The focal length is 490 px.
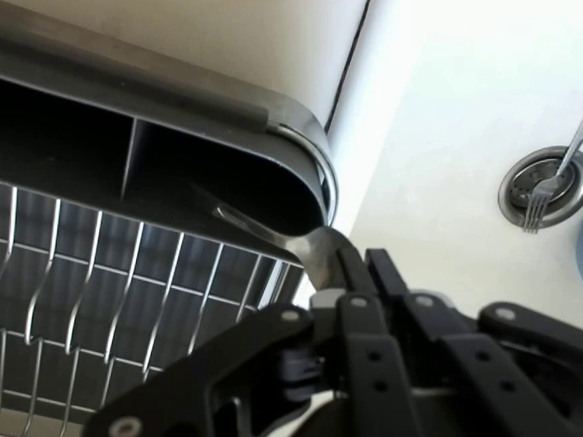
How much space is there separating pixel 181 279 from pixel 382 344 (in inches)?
12.38

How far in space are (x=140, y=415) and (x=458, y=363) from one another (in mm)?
61

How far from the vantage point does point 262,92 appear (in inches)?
11.47

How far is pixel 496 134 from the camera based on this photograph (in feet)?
1.906

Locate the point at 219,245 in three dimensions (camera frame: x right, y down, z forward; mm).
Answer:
(-57, 21, 381)

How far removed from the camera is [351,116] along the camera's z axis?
36.2 cm

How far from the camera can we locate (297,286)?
305 millimetres

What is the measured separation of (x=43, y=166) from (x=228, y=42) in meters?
0.164

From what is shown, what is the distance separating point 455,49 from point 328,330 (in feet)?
1.608

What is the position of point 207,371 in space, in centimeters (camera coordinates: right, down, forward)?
(-1.7, 3.1, 9.8)

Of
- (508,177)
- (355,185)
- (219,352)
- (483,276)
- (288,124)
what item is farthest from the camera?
(483,276)

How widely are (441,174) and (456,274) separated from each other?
0.153 m

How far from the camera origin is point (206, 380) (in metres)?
0.096

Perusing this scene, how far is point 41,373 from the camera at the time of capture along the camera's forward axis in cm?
43.7

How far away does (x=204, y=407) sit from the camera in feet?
0.295

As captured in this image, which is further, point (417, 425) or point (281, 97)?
point (281, 97)

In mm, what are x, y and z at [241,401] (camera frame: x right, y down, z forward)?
(-10, 38, 101)

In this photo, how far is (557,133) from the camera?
0.583 m

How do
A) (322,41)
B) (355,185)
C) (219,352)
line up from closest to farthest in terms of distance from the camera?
(219,352) < (322,41) < (355,185)

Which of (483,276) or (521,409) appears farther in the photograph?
(483,276)

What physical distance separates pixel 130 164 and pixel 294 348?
0.504 feet

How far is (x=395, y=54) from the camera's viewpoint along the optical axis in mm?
341

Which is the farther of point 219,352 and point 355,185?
point 355,185
